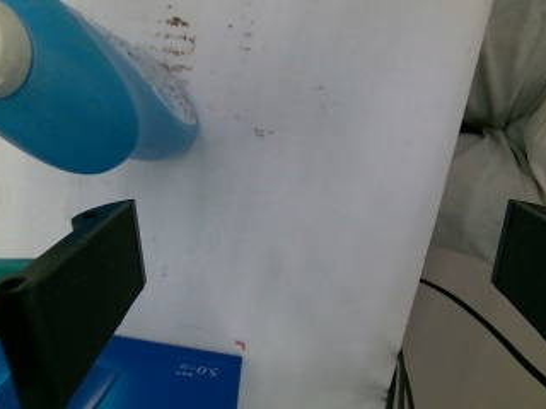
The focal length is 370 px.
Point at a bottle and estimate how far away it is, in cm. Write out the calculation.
Location: (65, 89)
Edges: (13, 144), (88, 22)
Size in the image = √((88 − 13)² + (144 − 22)²) = 143 px
True size ≈ 5.4 cm
Distance = focal length × true size ÷ size in the image = 370 × 5.4 ÷ 143 = 14.0 cm
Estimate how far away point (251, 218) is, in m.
0.312
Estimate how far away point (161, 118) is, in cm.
19.2
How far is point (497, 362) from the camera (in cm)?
88.6
